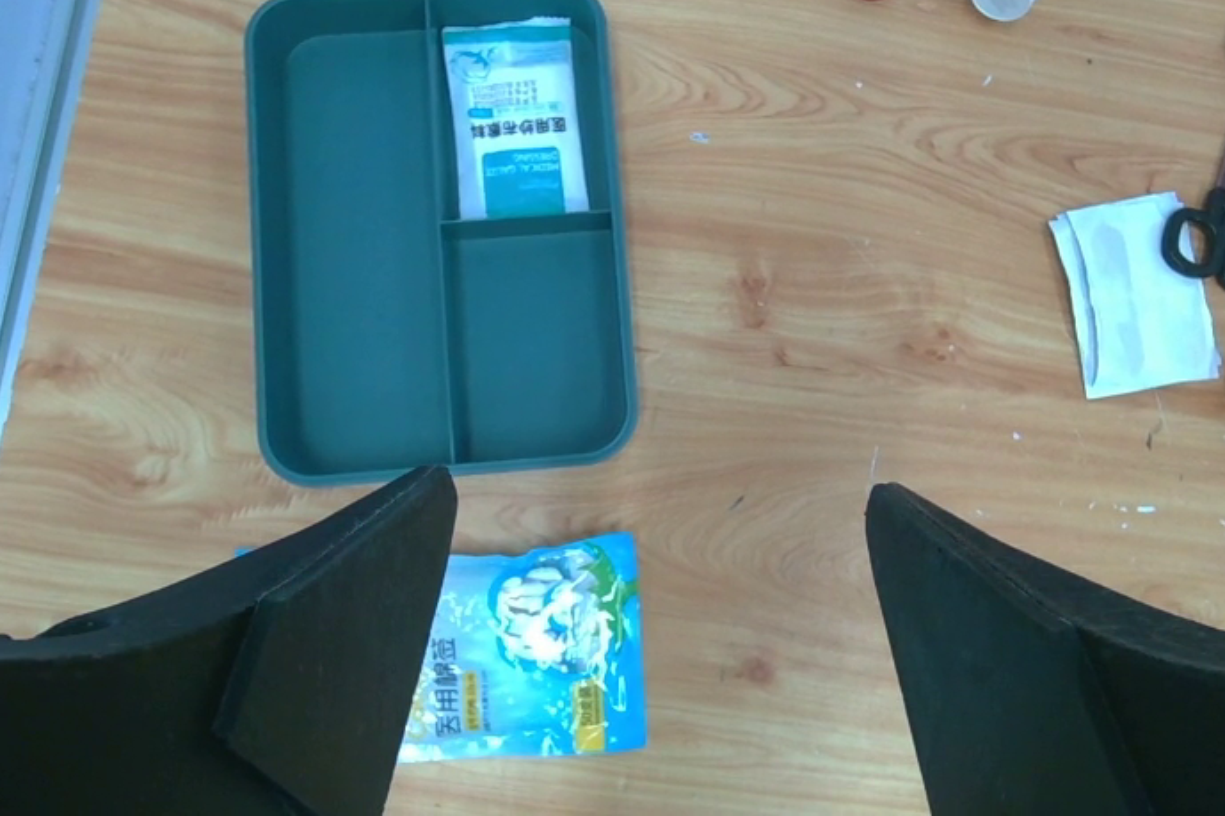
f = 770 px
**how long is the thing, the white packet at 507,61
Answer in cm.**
9.4 centimetres

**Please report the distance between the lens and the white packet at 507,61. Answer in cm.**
35.7 centimetres

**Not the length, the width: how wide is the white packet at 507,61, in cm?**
5.7 centimetres

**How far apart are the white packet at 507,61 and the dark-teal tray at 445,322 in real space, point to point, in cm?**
13.1 centimetres

